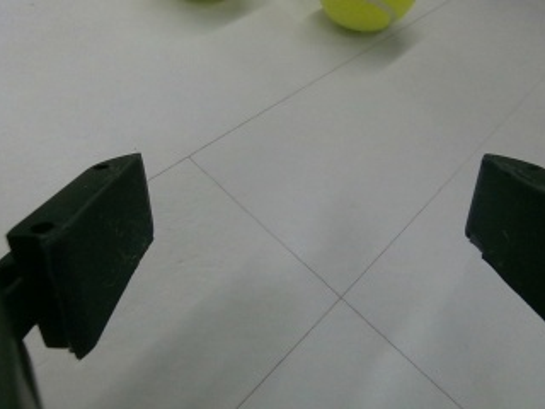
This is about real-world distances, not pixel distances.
Between pixel column 264, row 334 and pixel column 34, row 367, how far is it? Answer: approximately 70 mm
Would pixel column 53, row 60 be more than 100 mm from the camera in this shot? Answer: yes
Seen from the camera, which is farther off, pixel column 19, row 181 or pixel column 264, row 334? Answer: pixel column 19, row 181
